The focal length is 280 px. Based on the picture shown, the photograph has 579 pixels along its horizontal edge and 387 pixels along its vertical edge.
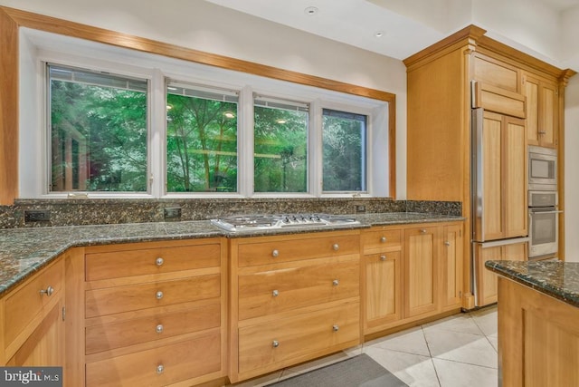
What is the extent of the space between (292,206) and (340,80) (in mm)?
1301

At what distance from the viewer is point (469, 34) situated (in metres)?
2.44

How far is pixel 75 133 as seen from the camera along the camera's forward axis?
1.96 meters

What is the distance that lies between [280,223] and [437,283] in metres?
1.55

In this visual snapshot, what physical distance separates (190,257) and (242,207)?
832 millimetres

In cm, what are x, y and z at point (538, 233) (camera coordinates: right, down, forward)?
(265, 42, 296)

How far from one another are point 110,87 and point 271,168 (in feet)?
4.56

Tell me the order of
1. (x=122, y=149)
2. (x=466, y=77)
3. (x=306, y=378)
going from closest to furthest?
(x=306, y=378) < (x=122, y=149) < (x=466, y=77)

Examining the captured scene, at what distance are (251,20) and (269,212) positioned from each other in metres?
1.59

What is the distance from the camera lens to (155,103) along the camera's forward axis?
6.96 ft

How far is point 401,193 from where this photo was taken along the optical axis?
300 centimetres

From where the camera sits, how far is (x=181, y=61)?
2061 millimetres

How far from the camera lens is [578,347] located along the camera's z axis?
686mm

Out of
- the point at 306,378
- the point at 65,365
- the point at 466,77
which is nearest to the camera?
the point at 65,365

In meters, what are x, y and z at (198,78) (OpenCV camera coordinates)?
(-0.73, -0.93, 2.25)

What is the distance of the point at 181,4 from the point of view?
2.05 meters

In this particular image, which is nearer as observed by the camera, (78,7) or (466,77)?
(78,7)

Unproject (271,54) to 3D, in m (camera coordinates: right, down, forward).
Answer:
(-0.15, -1.18, 2.38)

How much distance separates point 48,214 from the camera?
175 cm

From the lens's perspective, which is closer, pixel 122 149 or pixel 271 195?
pixel 122 149

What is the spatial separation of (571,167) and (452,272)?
2.19 m

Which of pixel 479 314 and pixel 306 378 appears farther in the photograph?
pixel 479 314

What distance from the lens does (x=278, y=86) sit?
2527mm
